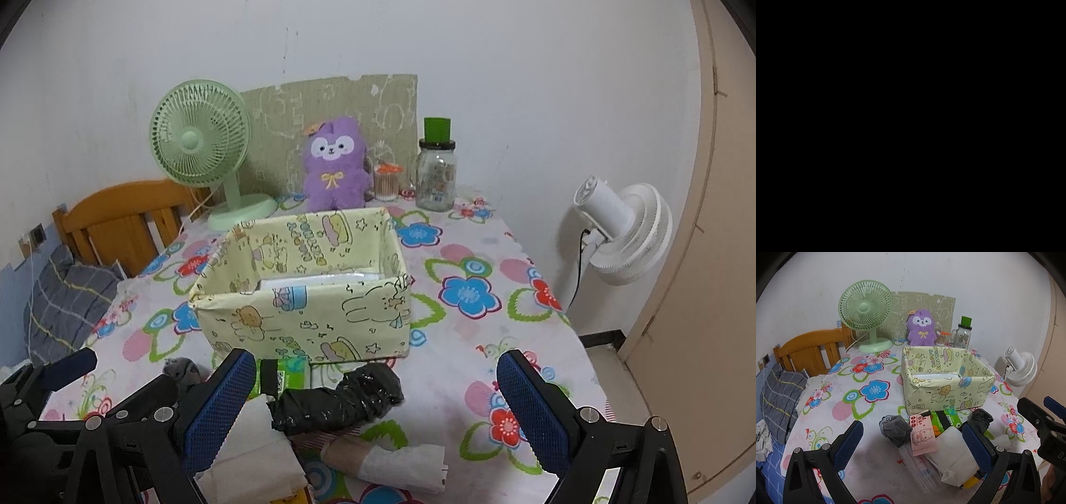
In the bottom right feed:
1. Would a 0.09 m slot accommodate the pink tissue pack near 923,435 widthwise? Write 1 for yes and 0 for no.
1
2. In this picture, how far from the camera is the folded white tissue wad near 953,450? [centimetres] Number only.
15.6
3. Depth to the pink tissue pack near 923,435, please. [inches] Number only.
7.1
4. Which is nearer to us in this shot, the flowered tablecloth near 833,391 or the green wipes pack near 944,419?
green wipes pack
